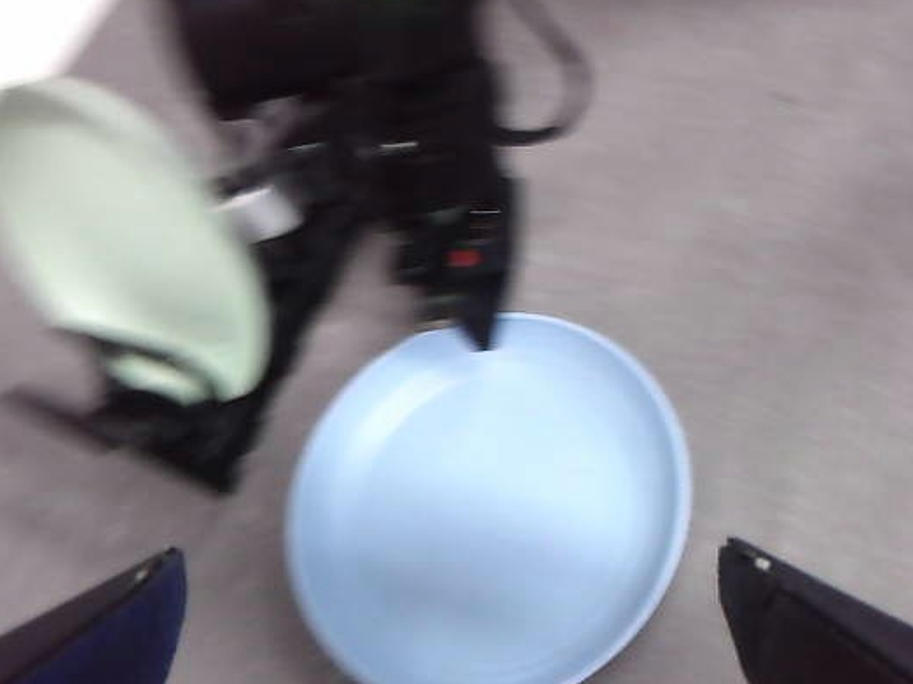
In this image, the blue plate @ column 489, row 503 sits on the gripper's right.
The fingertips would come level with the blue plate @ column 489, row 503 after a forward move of 10.3 in.
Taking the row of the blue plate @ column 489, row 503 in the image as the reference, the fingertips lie below it.
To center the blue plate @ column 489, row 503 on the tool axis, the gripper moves 0.7 in right and 4.7 in down.
